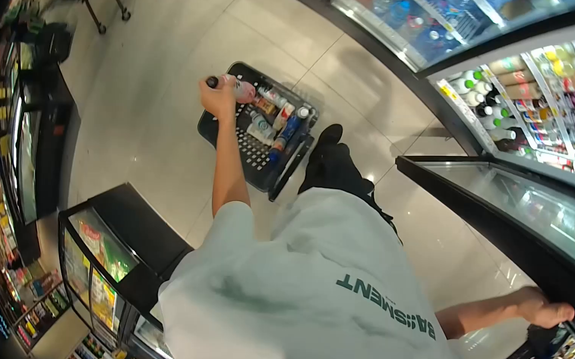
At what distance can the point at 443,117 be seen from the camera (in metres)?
1.219

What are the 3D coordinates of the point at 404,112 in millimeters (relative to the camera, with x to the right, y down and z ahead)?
(760, -447, 1352)

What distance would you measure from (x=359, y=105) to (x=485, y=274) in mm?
1958

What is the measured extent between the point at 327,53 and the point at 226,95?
1.153 m

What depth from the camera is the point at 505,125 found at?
2.799 ft

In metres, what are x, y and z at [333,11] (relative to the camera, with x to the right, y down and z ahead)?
(0.227, -0.956, 1.048)

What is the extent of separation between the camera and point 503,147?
0.911 m

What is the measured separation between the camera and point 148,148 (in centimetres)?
193.9

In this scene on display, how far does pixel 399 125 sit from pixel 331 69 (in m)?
0.586

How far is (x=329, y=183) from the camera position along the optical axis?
1.455 m

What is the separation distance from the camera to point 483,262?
1.421 metres

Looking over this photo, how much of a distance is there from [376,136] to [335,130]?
0.940 feet

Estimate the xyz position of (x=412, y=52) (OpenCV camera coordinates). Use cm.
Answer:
(61.5, -65.5, 93.3)

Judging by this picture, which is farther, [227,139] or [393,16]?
[393,16]

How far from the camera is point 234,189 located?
0.473m

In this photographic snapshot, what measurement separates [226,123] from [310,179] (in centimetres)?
109.8

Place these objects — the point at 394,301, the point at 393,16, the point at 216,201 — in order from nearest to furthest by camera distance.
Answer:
1. the point at 394,301
2. the point at 216,201
3. the point at 393,16

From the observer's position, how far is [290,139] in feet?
4.608

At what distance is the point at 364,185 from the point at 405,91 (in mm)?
695

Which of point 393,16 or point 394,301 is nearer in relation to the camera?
point 394,301

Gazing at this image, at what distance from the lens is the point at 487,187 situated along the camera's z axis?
1.053 meters

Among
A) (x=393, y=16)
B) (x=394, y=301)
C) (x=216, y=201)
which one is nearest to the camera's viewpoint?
(x=394, y=301)
